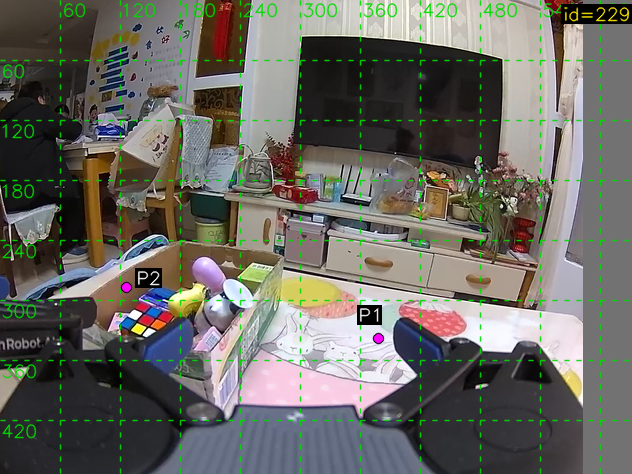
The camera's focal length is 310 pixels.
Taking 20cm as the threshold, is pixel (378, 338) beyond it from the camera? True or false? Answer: true
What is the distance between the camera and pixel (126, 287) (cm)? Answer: 40.4
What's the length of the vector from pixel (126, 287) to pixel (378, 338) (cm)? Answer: 39.2
